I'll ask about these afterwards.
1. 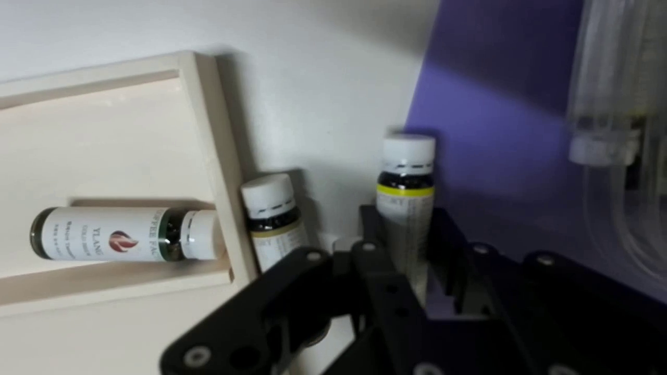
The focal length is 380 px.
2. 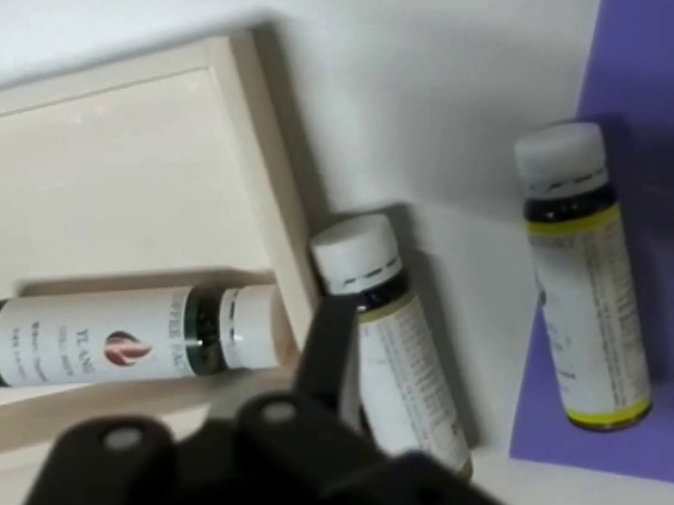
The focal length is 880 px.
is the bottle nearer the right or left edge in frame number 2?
Right.

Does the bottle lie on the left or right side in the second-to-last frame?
Left.

